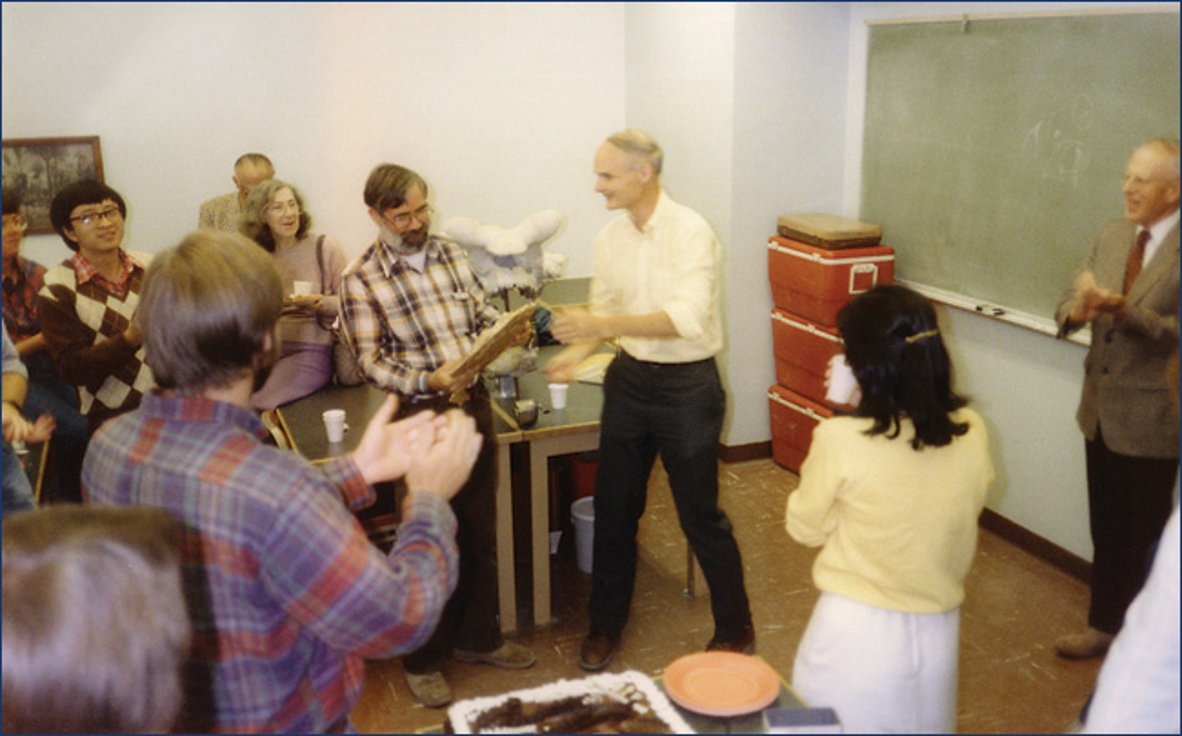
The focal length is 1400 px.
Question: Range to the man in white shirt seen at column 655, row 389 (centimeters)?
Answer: Around 449.7 cm.

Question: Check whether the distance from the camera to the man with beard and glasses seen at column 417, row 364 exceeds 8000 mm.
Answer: No.

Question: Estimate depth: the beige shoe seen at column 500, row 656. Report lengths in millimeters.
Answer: Around 4732 mm.

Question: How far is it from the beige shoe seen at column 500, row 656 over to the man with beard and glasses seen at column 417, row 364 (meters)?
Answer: Around 1.041 m.

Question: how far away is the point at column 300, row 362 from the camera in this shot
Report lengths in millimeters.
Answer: Around 5076 mm.

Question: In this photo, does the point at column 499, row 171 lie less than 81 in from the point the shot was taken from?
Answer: No.

